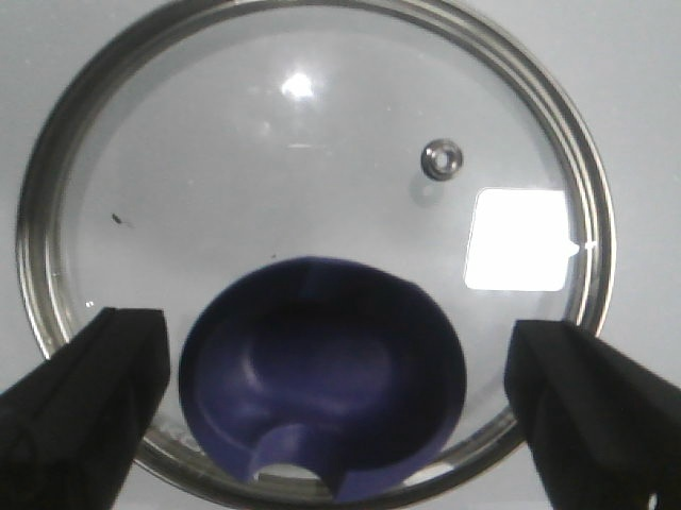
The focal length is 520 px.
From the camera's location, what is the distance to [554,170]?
0.495ft

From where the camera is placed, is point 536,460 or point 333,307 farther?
point 333,307

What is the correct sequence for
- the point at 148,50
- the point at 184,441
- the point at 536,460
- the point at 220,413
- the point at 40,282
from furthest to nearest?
the point at 184,441
the point at 40,282
the point at 148,50
the point at 220,413
the point at 536,460

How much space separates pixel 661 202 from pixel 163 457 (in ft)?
0.568

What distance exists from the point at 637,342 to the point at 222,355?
136 mm

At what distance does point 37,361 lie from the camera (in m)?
0.165

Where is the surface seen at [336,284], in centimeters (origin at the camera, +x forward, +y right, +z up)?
(10.7, -0.1, -1.0)

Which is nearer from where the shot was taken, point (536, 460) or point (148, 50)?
point (536, 460)

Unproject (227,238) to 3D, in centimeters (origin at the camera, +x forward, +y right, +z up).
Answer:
(15.4, -3.3, -0.1)

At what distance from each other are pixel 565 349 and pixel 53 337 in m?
0.144

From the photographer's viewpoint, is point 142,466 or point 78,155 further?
point 142,466

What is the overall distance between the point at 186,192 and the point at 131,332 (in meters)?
0.059

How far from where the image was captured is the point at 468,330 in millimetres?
168

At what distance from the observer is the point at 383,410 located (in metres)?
0.120

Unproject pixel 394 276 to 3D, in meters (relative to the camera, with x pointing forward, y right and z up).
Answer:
(0.107, 0.011, -0.009)

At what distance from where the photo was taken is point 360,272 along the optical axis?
0.106 metres

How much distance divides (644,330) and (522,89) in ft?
0.296

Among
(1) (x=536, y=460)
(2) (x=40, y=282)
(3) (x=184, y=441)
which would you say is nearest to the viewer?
(1) (x=536, y=460)

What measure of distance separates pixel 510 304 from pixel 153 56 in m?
0.125

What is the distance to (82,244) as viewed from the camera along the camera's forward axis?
151 millimetres

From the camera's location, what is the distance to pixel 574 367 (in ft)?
0.301

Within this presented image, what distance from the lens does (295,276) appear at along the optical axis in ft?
0.342

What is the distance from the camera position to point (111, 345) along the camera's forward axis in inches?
3.65
